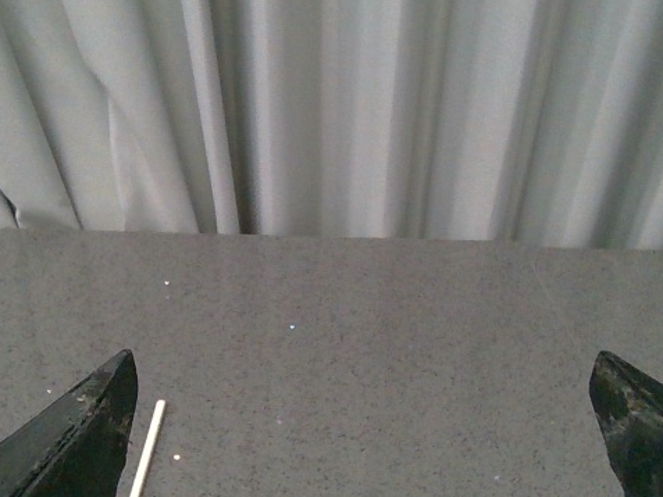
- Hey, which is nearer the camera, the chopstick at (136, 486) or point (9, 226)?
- The closer one is the chopstick at (136, 486).
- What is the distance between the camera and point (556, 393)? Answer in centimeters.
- That's 48.6 centimeters.
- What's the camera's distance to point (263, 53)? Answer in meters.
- It's 0.591 meters away.
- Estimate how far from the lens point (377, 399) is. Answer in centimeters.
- It's roughly 47.4 centimeters from the lens.
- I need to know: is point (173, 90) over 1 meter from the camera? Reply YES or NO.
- NO.
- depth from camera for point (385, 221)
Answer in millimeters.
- It's about 705 millimeters away.
